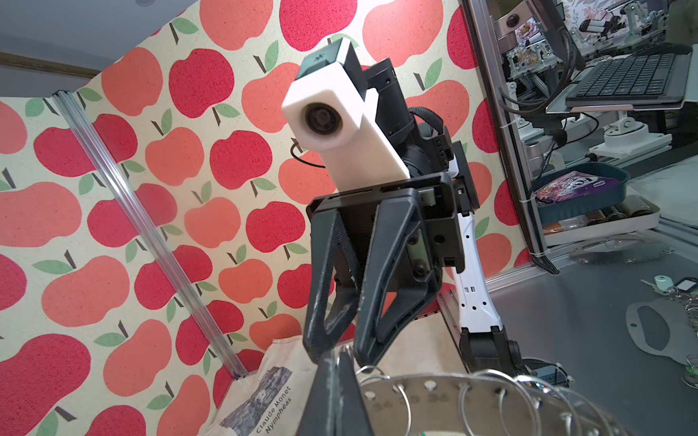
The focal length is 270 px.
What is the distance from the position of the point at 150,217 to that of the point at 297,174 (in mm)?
493

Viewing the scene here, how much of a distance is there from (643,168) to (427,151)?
1206 millimetres

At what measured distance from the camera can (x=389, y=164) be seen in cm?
18.1

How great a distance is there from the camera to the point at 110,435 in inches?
22.25

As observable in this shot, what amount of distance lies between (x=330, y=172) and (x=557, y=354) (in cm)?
61.3

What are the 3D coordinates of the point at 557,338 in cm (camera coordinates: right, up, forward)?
(42.4, -23.0, 57.8)

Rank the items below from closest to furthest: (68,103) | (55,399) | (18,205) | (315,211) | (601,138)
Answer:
(315,211)
(55,399)
(18,205)
(68,103)
(601,138)

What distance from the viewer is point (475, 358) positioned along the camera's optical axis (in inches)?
18.20

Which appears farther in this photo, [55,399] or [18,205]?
[18,205]

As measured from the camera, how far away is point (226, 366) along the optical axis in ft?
3.023

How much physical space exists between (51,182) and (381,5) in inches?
35.32

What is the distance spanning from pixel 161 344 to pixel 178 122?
0.590m

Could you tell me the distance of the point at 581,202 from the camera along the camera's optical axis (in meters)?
0.747

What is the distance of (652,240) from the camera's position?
0.692 meters

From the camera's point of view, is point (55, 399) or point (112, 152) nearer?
point (55, 399)

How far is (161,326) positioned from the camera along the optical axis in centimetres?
75.6

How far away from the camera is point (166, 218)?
0.800 m

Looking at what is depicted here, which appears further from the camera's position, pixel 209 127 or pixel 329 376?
pixel 209 127

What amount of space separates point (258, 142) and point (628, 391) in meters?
0.867

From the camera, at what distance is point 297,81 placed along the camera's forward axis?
14.0 centimetres

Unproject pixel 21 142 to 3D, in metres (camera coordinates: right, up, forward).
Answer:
(-0.783, 0.169, 0.587)

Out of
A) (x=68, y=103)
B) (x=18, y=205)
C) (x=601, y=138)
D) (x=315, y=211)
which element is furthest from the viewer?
(x=601, y=138)

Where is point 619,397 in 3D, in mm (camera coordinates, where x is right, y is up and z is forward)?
(427, -266, 457)
